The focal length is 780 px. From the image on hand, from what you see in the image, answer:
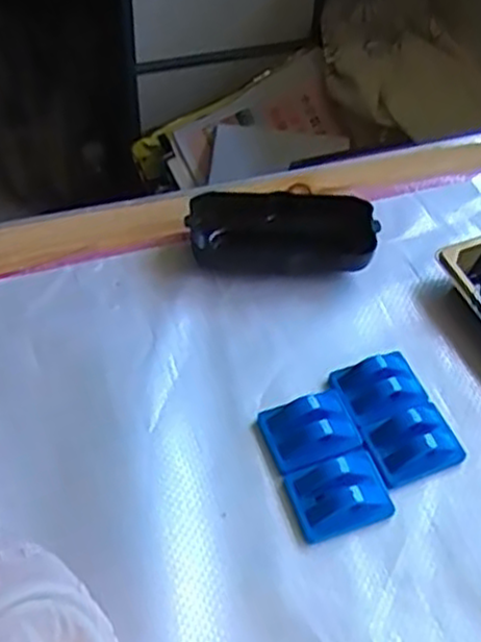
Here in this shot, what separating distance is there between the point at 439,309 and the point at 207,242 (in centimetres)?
14.4

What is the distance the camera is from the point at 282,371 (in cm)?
42.0

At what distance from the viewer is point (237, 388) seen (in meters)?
0.412

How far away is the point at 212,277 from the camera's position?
0.457 meters

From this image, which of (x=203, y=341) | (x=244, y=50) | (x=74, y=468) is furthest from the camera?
(x=244, y=50)

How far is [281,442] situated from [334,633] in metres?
0.087

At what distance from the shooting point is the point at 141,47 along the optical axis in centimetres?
118.7

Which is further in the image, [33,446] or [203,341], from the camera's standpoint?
[203,341]

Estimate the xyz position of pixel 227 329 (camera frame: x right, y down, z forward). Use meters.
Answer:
(-0.007, 0.004, 0.433)

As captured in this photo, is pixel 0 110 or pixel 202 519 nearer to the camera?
pixel 202 519

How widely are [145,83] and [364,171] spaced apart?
2.629 ft

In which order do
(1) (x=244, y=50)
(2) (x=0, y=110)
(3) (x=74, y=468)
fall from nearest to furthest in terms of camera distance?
(3) (x=74, y=468), (1) (x=244, y=50), (2) (x=0, y=110)

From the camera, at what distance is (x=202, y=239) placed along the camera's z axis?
46.9cm

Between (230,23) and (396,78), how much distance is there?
0.272 meters

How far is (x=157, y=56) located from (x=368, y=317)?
0.883 m

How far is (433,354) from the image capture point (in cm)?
43.4

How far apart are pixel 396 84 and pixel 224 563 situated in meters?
0.979

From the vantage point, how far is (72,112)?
168.1cm

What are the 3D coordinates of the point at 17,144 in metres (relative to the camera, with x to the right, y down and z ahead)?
(-0.491, -0.389, 1.713)

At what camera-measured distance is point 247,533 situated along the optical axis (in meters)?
0.368

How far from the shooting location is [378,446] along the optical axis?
392 mm

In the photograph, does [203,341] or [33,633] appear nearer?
[33,633]

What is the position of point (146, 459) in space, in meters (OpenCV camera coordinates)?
(-0.044, 0.065, 0.384)
